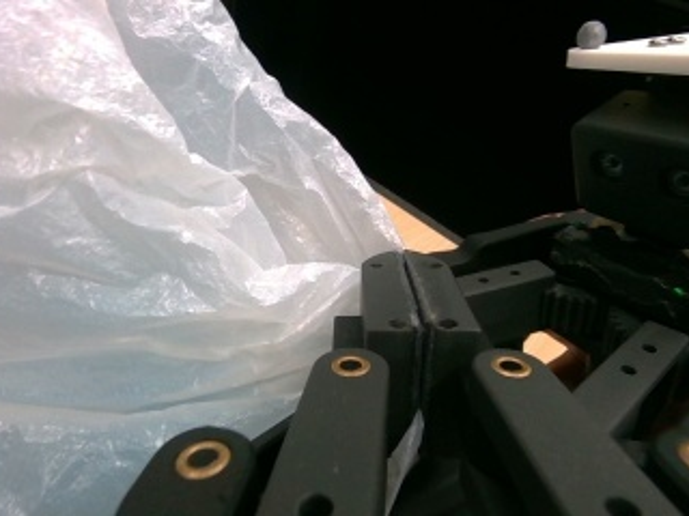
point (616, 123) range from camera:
0.132 m.
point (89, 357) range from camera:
0.120 m.
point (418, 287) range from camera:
0.096 m.
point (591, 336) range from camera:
0.133 m.
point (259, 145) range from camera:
0.159 m.
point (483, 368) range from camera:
0.071 m.
